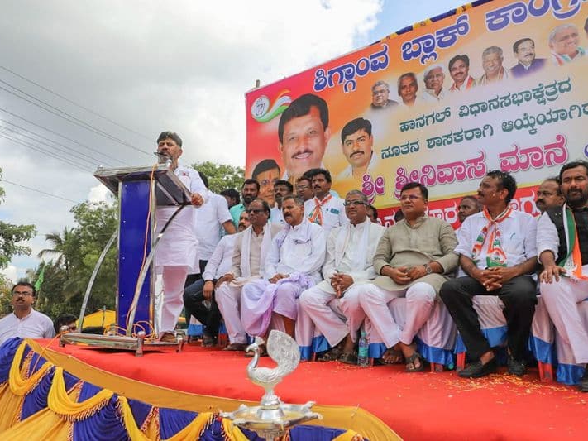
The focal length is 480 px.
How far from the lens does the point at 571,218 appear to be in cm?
307

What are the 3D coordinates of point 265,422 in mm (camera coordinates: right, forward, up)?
(-84, 1404, -587)

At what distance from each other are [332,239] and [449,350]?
156 cm

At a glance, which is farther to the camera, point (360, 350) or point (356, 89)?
point (356, 89)

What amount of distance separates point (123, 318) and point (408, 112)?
3.91 meters

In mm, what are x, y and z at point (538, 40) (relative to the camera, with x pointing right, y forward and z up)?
(2475, 4819, 1814)

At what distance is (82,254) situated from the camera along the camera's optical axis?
2067 cm

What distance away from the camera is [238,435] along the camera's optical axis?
7.41 feet

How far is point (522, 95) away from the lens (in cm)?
489

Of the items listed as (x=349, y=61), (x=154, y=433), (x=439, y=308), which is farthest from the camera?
(x=349, y=61)

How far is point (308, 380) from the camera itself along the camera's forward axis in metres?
2.82

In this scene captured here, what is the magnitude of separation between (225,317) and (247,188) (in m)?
2.19

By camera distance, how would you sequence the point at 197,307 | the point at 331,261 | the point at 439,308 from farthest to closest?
the point at 197,307
the point at 331,261
the point at 439,308

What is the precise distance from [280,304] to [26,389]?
2404mm

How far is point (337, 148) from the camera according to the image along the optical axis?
21.2ft

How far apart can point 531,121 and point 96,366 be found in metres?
4.56

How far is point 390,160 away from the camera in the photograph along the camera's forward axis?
5.90 m

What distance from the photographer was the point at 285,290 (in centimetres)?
408

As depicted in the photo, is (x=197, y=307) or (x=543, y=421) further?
(x=197, y=307)

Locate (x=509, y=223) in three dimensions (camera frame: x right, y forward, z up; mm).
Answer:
(1555, 3452, -24)

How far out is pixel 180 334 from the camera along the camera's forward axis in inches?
169

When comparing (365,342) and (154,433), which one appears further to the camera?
(365,342)

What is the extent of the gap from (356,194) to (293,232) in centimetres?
75
